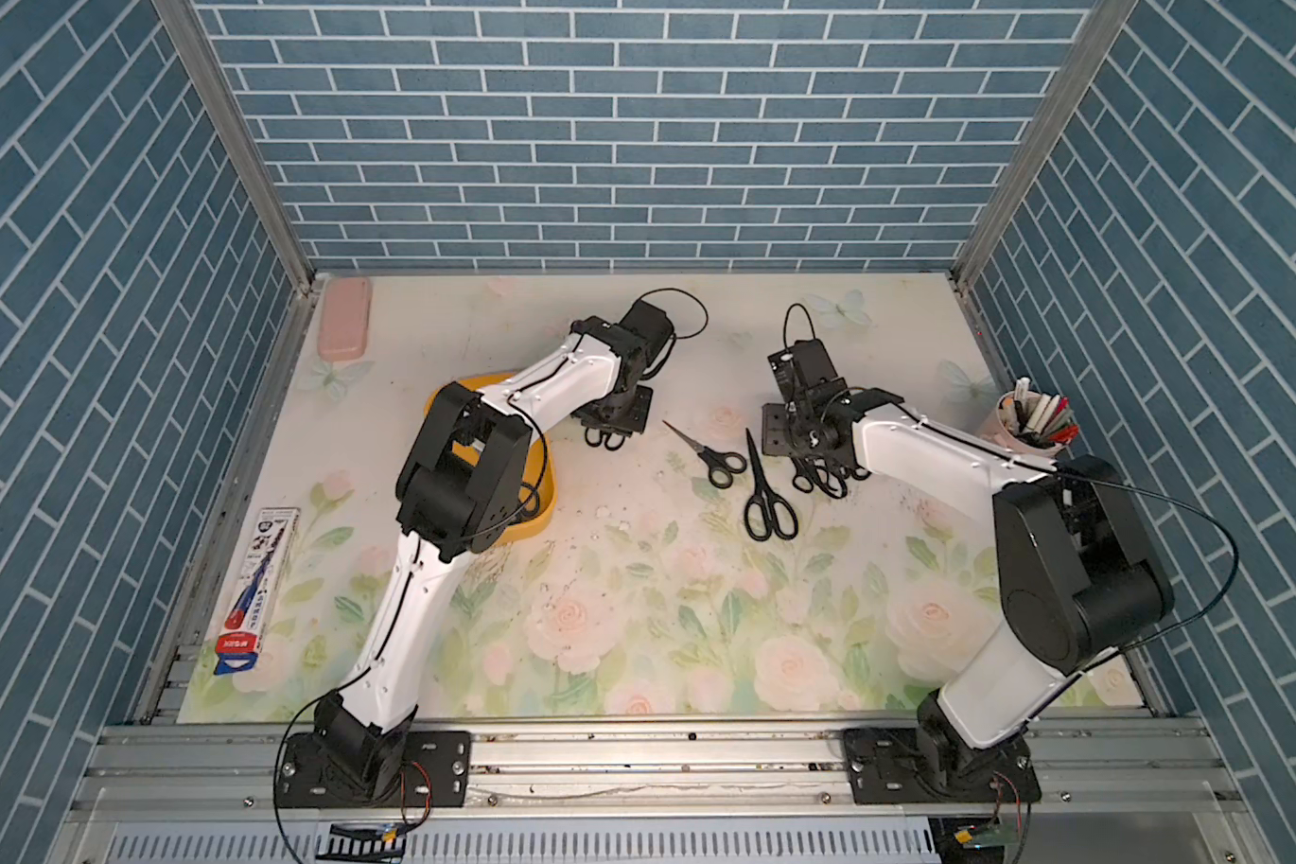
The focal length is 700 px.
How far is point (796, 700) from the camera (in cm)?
80.3
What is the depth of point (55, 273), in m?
0.708
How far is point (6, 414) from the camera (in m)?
0.649
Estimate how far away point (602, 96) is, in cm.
100.7
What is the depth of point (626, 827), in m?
0.726
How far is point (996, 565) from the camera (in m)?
0.508
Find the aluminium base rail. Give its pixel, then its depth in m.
(761, 808), 0.732 m
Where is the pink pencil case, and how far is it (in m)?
(343, 320), 1.136 m
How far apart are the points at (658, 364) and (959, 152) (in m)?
0.608
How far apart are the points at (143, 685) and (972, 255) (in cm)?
139.0
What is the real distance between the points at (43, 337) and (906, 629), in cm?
101.0
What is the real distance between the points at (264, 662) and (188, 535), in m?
0.225
